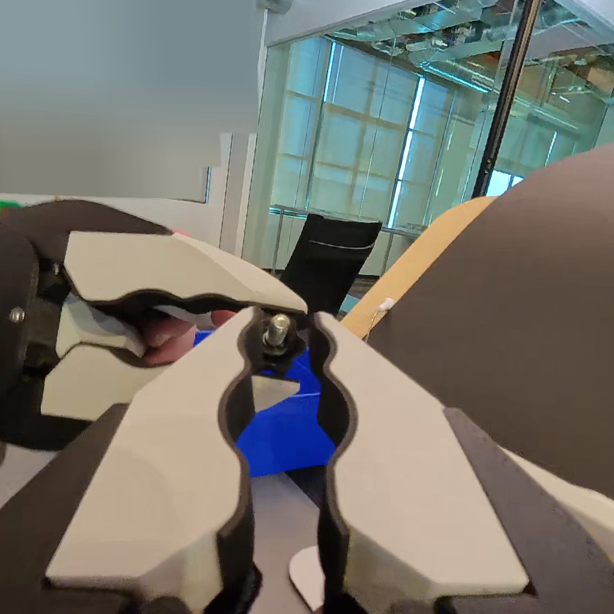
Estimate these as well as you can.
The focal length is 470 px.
- point (594, 449) or point (527, 305) farther away: Point (527, 305)
- depth to point (306, 550): 39.0 centimeters
- point (461, 549) camera range: 6.5 centimeters
- depth reading for point (535, 387): 28.8 centimeters
- range point (557, 328) to point (437, 20): 514.2 centimeters
- point (437, 20) distance from viewpoint: 466.8 centimeters
